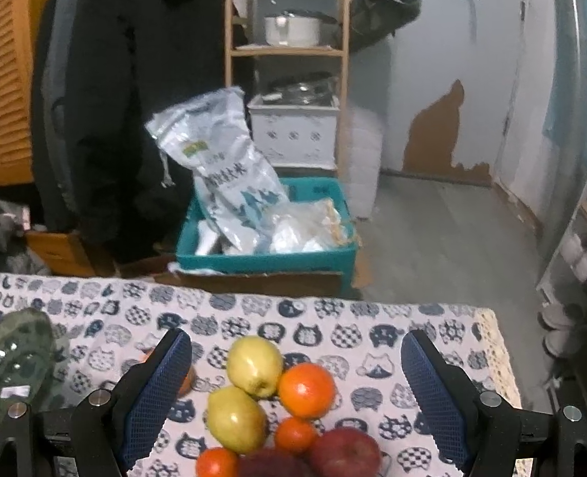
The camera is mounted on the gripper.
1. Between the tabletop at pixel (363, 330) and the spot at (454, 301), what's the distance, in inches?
27.3 inches
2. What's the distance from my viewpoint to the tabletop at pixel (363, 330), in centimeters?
40.9 centimeters
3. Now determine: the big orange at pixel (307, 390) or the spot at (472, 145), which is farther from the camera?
the spot at (472, 145)
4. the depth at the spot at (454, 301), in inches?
36.9 inches
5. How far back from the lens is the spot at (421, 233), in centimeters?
123.6 centimeters
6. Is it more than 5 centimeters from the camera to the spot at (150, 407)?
yes
